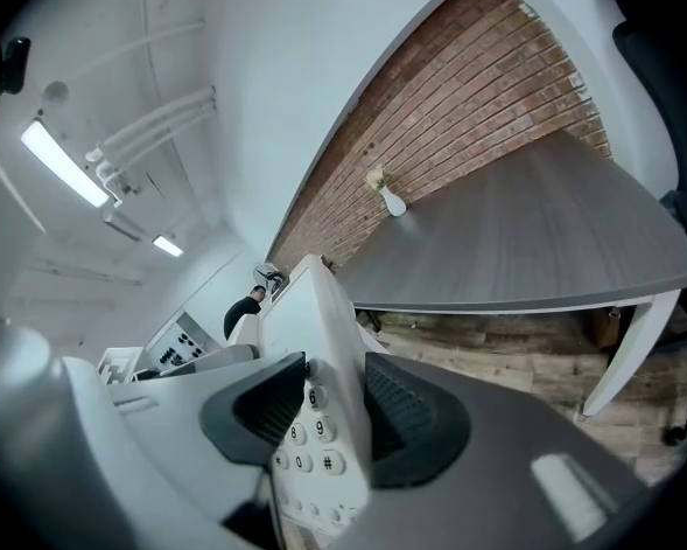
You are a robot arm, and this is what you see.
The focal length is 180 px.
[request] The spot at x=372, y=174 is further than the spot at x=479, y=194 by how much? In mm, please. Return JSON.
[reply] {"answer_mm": 424}
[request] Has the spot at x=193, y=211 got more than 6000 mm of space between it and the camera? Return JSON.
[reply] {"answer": false}
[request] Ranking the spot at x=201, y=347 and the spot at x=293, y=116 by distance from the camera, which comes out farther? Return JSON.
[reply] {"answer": "spot at x=201, y=347"}
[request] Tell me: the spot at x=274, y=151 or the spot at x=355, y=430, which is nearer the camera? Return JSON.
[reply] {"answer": "spot at x=355, y=430"}
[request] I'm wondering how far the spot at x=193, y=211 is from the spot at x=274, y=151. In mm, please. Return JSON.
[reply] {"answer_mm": 2842}
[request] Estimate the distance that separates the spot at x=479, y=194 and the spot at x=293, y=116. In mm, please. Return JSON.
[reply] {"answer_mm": 1148}
